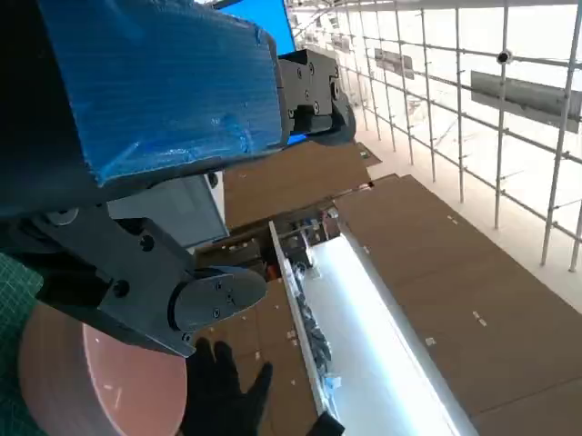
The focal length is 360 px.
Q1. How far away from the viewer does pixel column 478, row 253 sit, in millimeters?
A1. 2539mm

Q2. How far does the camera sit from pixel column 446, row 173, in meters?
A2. 3.773m

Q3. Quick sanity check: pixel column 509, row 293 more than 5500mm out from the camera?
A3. no

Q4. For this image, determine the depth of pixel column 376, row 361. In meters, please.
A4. 2.464m

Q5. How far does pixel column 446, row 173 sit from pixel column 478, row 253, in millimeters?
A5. 1468mm

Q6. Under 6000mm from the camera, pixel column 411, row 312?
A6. yes

